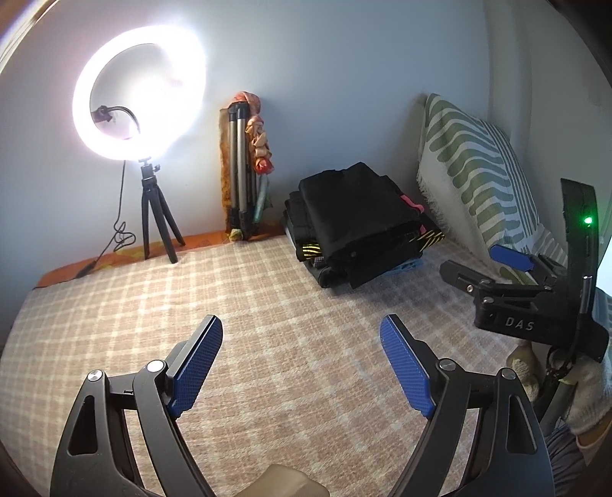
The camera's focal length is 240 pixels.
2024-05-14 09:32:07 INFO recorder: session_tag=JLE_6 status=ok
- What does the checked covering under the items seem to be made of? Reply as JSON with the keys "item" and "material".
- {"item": "checked covering", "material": "woven fabric"}
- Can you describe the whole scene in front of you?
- A flat surface covered with a beige and white checked cloth holds a lit ring light on a small tripod, a folded stand beside some orange and red fabric, and a pile of dark folded cloth. A green and white patterned cushion leans in the corner at the right. A gloved hand holds a black gripper marked DAS on the right, and two gripper fingers with blue pads reach in from the bottom.
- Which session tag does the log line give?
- The session tag in the log line is JLE_6.
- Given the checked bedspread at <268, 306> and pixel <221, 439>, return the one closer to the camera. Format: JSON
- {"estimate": "pixel <221, 439>"}
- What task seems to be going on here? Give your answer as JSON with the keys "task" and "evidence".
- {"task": "apparently handling or tidying folded clothes with hand-held grippers", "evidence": "a pile of dark folded fabric lies on the checked cloth, with open gripper fingers in front and a gloved hand holding another gripper"}
